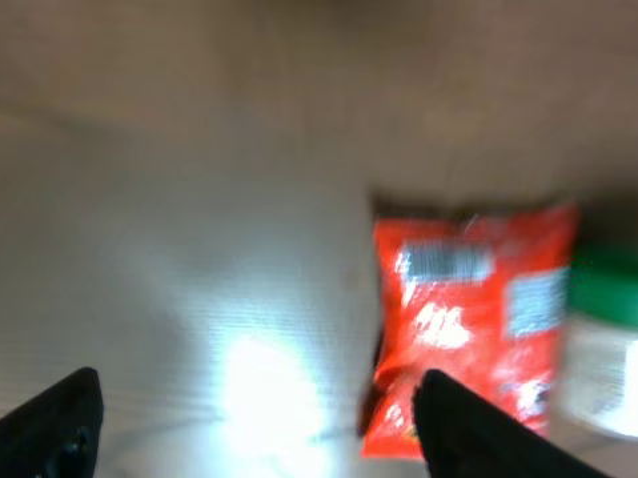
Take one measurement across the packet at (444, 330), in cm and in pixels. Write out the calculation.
Actual span ≈ 8.9 cm
Opposite edges: (381, 326), (556, 338)
Span in the image = √((556 − 381)² + (338 − 326)²) = 175 px
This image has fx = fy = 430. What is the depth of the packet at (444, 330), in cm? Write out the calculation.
Distance = focal length × actual span / span in the image = 430 × 8.9 / 175 = 21.9 cm
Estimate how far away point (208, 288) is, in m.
0.258
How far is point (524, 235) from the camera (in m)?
0.225
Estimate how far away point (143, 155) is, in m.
0.238
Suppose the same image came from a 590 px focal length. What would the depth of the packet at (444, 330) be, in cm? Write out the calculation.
Distance = focal length × actual span / span in the image = 590 × 8.9 / 175 = 30.0 cm
